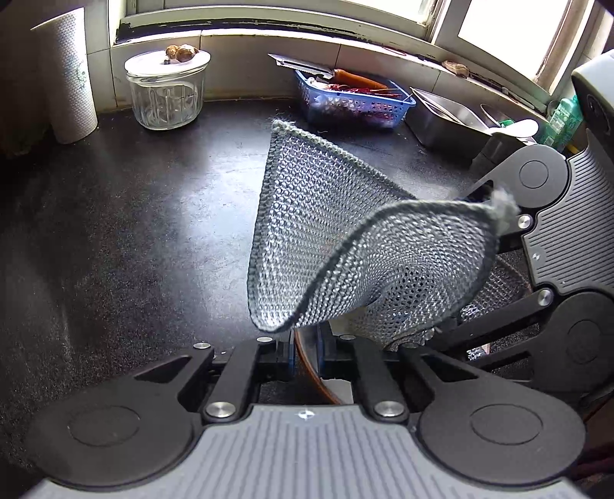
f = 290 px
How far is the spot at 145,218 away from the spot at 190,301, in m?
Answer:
0.090 m
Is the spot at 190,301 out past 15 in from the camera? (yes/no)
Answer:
no
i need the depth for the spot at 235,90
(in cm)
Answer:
35.3 cm
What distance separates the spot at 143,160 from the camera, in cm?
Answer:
25.5 cm
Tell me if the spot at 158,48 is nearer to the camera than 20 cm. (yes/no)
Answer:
no
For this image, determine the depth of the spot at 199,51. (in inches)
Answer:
10.5 in
